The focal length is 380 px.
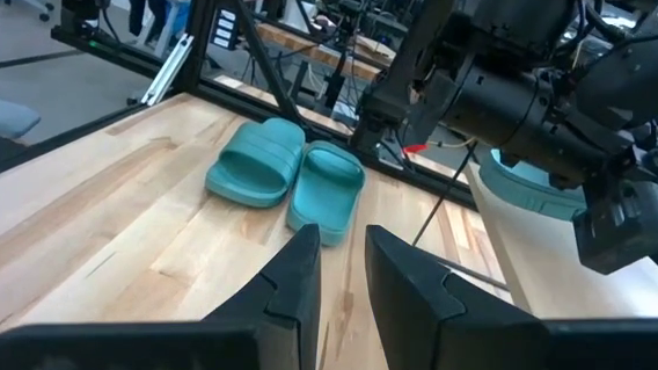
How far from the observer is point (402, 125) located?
2.385ft

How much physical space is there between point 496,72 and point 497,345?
243 millimetres

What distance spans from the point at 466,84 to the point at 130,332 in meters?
0.254

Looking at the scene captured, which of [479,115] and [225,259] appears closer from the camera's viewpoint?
[479,115]

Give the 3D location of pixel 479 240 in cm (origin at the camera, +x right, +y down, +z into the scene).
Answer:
(24.4, 9.0, 62.6)

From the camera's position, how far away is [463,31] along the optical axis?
275 millimetres

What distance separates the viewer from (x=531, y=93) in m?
0.253

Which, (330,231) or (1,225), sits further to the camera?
(330,231)

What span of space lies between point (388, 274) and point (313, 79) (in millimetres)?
3228

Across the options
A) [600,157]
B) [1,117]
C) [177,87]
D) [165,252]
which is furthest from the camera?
[177,87]

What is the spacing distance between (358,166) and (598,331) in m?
0.548

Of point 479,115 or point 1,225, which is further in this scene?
point 1,225

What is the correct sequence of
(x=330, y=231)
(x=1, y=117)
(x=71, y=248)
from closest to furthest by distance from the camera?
(x=71, y=248)
(x=330, y=231)
(x=1, y=117)

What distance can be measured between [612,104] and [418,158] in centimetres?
55.0

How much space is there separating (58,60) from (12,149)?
2.822 metres

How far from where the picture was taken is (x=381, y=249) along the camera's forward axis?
0.302 ft

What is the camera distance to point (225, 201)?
18.34 inches

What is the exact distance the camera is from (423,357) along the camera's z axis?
7.1 cm

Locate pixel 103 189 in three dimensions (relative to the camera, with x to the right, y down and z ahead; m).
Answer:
(-0.246, 0.005, 0.401)

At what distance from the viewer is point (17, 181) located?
1.194ft

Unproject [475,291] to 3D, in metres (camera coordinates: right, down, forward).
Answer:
(0.027, 0.019, 0.070)

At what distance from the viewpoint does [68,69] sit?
2.533m

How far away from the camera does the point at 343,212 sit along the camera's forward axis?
50.3 cm
